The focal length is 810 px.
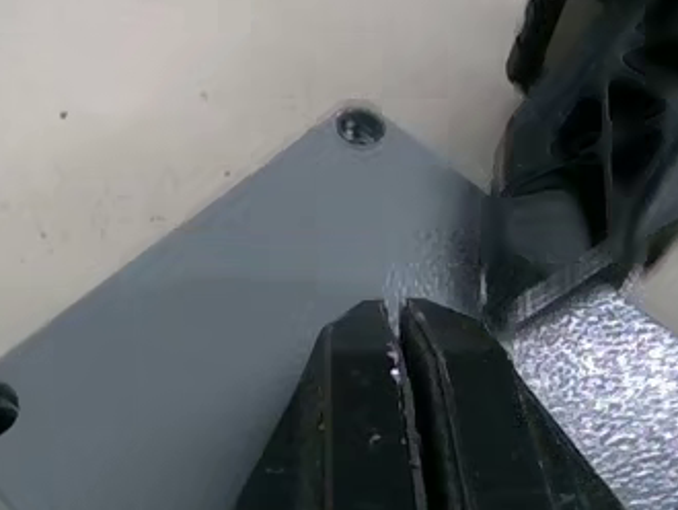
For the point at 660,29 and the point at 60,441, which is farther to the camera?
the point at 660,29

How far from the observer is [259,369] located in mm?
105

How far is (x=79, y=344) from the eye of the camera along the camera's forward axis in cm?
10.2

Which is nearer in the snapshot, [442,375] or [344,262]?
[442,375]

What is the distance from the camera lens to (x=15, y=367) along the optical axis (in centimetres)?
9.8

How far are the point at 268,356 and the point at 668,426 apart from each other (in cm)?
5.3

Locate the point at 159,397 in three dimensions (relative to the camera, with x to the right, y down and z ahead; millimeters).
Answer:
(-22, 18, 100)

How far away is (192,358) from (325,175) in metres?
0.04

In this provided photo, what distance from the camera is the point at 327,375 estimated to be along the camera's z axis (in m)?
0.08

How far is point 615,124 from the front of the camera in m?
0.12

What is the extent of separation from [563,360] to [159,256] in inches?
2.29

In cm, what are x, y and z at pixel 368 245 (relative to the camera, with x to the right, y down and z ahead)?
(0.4, -0.1, 11.7)

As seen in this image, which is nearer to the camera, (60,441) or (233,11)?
(60,441)

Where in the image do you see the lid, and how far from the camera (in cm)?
(257, 305), 10.9 cm

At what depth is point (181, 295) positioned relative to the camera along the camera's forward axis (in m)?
0.11

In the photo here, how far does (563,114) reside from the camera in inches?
5.05

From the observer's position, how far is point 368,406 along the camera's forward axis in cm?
7.4
